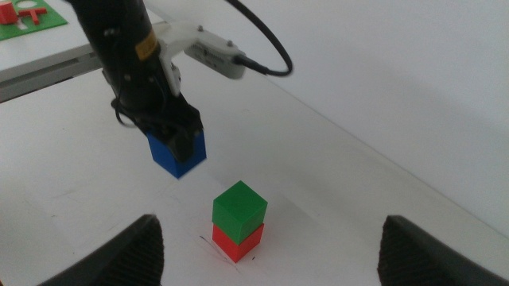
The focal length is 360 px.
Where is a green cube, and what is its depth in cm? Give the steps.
Position in the image: (239, 209)
Opposite edges: (221, 229), (255, 192)
Size in pixels = sqrt((255 - 221)^2 + (229 - 192)^2) = 50 px
Real size ≈ 6.7 cm
Depth = focal length * real size / size in pixels = 360 * 6.7 / 50 = 48.2 cm
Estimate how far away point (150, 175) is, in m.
0.596
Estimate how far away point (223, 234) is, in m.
0.480
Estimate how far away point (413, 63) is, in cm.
58.1
